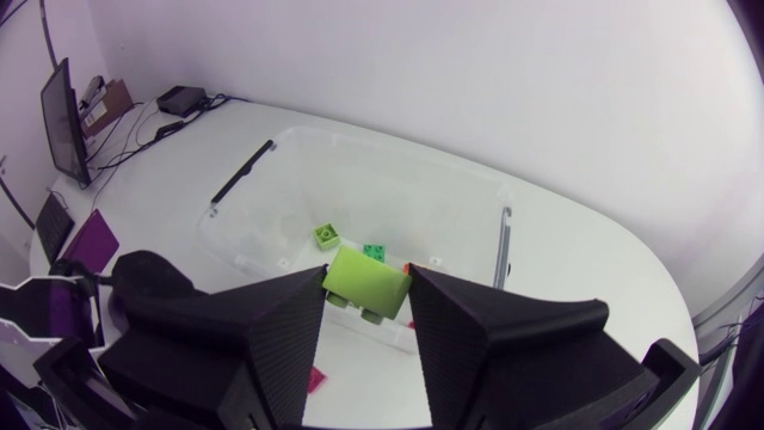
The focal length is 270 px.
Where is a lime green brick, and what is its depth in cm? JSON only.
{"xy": [362, 278], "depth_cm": 9.5}
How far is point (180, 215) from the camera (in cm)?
45.7
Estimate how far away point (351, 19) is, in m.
0.45
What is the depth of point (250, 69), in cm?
66.1
